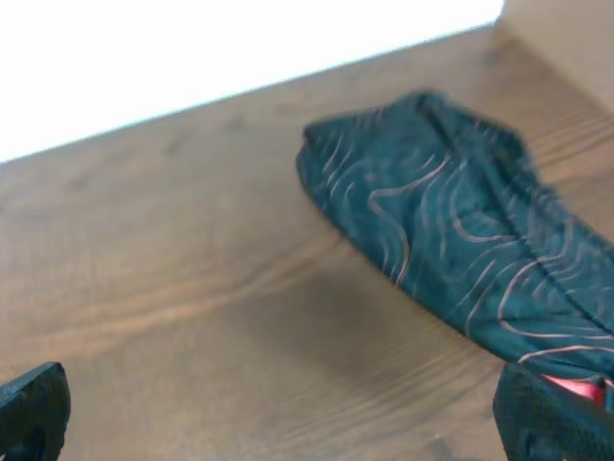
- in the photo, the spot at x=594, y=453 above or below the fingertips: Below.
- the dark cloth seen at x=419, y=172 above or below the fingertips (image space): Above.
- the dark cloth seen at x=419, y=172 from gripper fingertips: 41 cm.
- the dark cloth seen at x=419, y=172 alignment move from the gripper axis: Right: 15 cm, then down: 6 cm.
